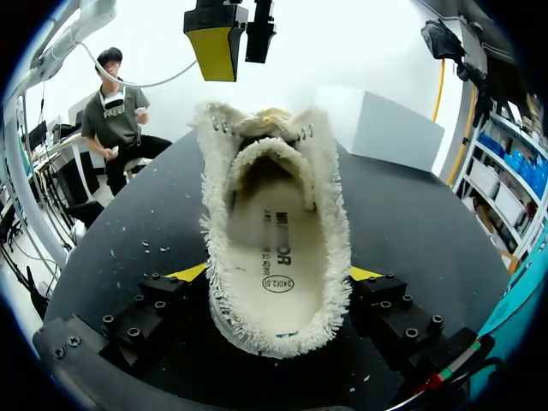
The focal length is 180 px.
Who's closer to the camera, the tongue seen at (x=267, y=154) or the spot at (x=427, y=246)?
the tongue seen at (x=267, y=154)
Who's closer to the camera, the spot at (x=150, y=182) or the spot at (x=289, y=133)?
the spot at (x=289, y=133)
Who's closer to the camera, the spot at (x=309, y=207) or the spot at (x=380, y=189)?
the spot at (x=309, y=207)
Who's closer to the camera, the spot at (x=426, y=195) or the spot at (x=224, y=79)?
the spot at (x=224, y=79)
